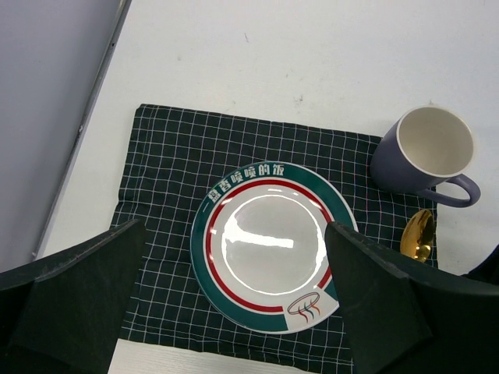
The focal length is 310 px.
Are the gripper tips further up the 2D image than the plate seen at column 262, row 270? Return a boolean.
True.
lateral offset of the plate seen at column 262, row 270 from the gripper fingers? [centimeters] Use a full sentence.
The left/right gap between the gripper fingers and the plate seen at column 262, row 270 measures 2.4 centimeters right.
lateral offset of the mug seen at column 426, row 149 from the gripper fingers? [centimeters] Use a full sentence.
The left/right gap between the gripper fingers and the mug seen at column 426, row 149 measures 21.2 centimeters right.
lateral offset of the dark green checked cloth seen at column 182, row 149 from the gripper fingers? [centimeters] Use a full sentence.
The left/right gap between the gripper fingers and the dark green checked cloth seen at column 182, row 149 measures 7.8 centimeters left.
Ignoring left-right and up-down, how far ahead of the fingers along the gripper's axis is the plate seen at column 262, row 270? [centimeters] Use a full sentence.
Along where the gripper points, the separation between its tips and the plate seen at column 262, row 270 is 7.4 centimeters.
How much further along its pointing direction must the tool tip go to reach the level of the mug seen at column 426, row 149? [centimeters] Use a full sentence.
Along the tool axis, the mug seen at column 426, row 149 sits beyond the tool tip by 17.7 centimeters.
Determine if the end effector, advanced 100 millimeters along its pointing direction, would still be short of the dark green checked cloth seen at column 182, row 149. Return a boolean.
True
